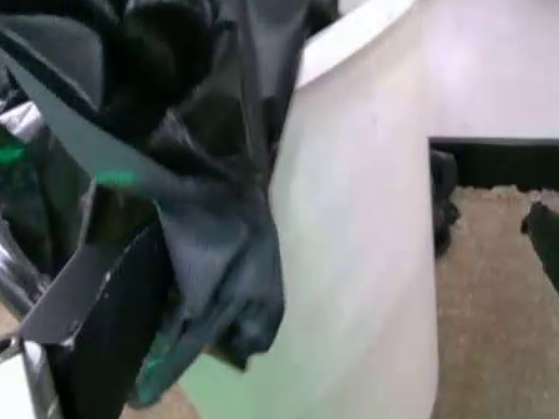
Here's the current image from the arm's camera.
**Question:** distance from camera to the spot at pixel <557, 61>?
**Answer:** ~38.2 cm

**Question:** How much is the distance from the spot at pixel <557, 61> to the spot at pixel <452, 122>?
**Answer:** ~12.0 cm

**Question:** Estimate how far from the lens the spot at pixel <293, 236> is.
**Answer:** ~17.9 cm

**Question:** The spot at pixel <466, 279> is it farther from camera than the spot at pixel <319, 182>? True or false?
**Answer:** true

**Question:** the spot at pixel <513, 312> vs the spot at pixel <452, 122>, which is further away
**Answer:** the spot at pixel <452, 122>

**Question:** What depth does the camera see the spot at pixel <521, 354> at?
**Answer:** ~33.5 cm

